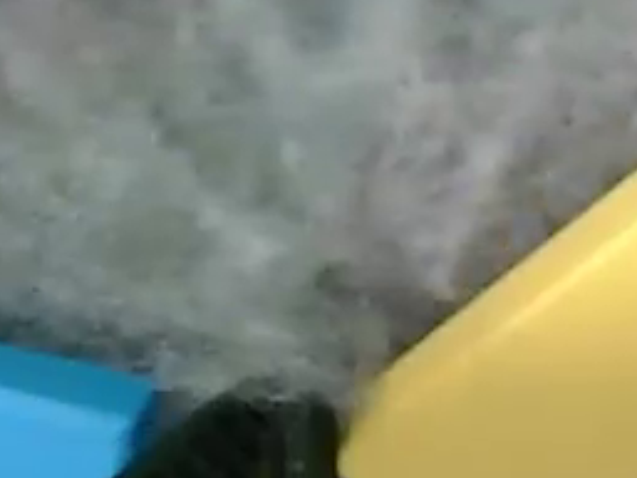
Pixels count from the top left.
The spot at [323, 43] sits 9.6 centimetres from the camera.
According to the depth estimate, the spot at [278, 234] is 10.6 centimetres from the camera.
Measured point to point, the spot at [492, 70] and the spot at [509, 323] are 2.3 centimetres apart.
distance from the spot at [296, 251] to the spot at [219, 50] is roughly 2.1 centimetres
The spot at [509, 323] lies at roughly 9.9 centimetres from the camera.
